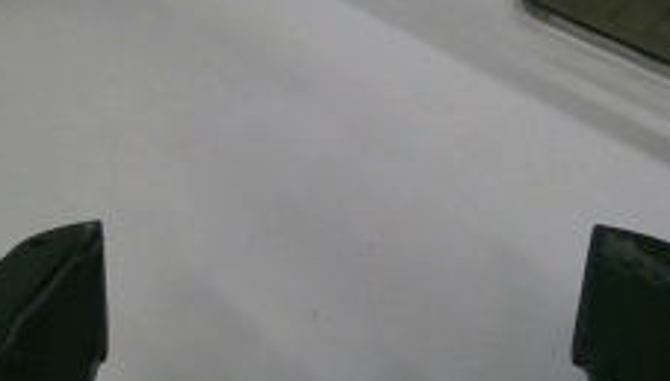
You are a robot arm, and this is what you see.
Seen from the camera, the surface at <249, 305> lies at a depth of fourteen centimetres.
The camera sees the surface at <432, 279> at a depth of fourteen centimetres.
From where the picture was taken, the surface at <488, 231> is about fifteen centimetres away.
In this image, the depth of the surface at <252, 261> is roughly fifteen centimetres.
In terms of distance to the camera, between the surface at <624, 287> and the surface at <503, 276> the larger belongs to the surface at <503, 276>.
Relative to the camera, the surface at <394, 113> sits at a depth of eighteen centimetres.
